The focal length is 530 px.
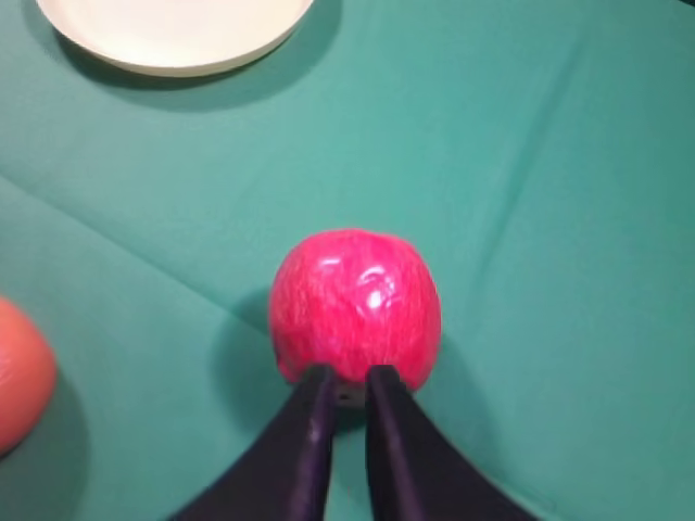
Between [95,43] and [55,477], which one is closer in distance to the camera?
[55,477]

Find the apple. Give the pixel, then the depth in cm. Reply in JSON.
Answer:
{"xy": [356, 305], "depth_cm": 20.2}

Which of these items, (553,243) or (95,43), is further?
(95,43)

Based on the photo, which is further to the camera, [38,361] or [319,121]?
[319,121]

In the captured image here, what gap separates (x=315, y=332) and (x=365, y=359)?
0.84 inches

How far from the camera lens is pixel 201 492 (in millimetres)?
71

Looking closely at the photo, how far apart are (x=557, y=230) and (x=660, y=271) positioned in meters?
0.06

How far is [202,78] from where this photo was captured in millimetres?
332

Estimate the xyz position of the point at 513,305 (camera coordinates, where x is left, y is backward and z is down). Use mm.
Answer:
(-89, -287, 29)

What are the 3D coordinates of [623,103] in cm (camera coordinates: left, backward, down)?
(-17.6, -34.2, -9.4)

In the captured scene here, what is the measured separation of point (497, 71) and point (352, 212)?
0.14 m

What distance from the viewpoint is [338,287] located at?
8.07 inches

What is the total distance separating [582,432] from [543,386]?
0.089 feet

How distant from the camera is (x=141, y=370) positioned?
26.4 centimetres

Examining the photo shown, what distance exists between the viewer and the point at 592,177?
0.32 meters

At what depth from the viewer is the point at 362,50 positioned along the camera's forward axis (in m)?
0.35

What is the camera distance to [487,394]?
269 millimetres

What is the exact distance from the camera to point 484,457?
8.1 cm
